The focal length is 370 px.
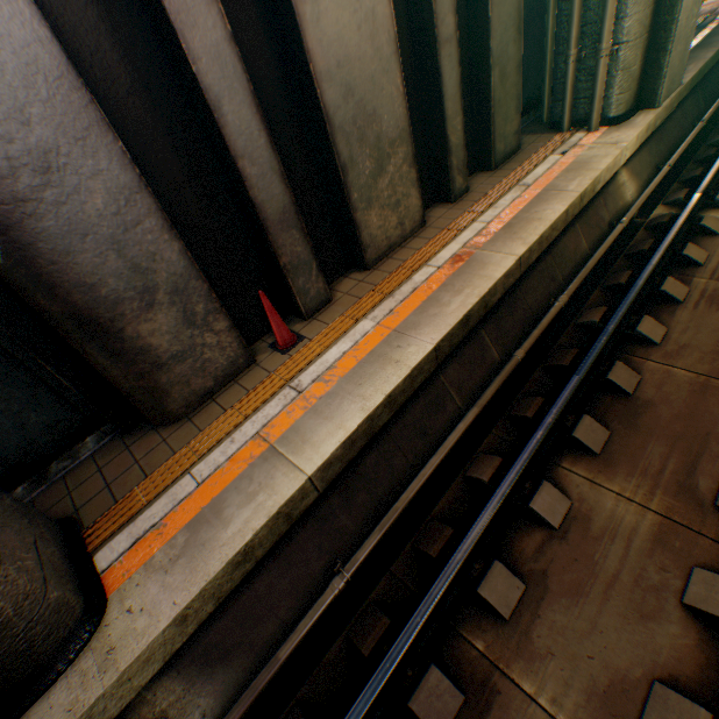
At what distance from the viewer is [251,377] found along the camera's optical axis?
4714mm

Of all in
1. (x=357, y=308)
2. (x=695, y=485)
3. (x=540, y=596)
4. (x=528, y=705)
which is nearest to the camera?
(x=528, y=705)

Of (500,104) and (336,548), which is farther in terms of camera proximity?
(500,104)

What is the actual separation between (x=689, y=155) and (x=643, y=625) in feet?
34.6

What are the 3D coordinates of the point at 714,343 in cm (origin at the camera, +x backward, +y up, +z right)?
(-473, 20, 453)

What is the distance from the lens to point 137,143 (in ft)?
11.8

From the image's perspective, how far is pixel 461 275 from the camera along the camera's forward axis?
515cm

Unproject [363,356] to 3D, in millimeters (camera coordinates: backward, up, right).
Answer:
(-4457, 35, 49)

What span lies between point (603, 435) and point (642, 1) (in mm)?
7611

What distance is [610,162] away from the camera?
21.2ft

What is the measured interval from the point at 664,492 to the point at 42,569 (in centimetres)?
551

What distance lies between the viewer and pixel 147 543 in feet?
11.1

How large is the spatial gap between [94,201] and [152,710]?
4208 millimetres

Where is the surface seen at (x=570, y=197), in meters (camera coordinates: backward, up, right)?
(-5.92, 2.58, 3.35)

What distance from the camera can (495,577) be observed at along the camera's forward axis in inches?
134

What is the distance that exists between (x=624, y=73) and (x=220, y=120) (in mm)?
7788

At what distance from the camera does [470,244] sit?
567 centimetres

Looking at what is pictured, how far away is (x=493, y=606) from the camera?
3307mm

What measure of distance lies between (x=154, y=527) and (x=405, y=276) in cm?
429

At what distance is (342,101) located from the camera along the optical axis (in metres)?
4.59

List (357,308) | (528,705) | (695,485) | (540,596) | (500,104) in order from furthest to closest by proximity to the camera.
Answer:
(500,104) > (357,308) > (695,485) > (540,596) > (528,705)

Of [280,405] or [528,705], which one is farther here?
[280,405]

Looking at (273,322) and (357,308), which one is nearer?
(273,322)
